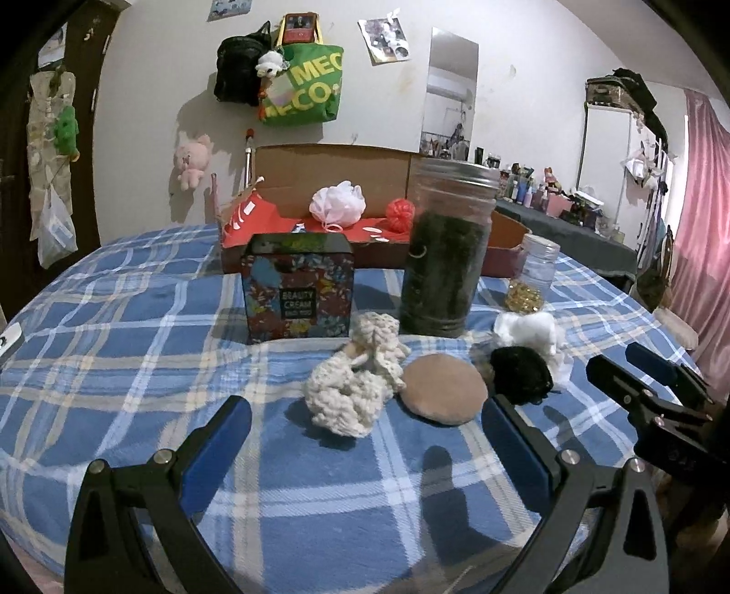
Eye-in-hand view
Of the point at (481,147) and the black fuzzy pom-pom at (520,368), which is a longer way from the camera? point at (481,147)
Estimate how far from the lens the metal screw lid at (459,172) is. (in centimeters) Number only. 14.5
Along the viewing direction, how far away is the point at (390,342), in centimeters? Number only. 15.8
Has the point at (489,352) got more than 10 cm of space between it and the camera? yep
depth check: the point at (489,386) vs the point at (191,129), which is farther point at (191,129)
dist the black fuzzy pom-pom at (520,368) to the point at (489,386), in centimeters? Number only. 2.7
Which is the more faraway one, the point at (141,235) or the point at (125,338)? point at (141,235)
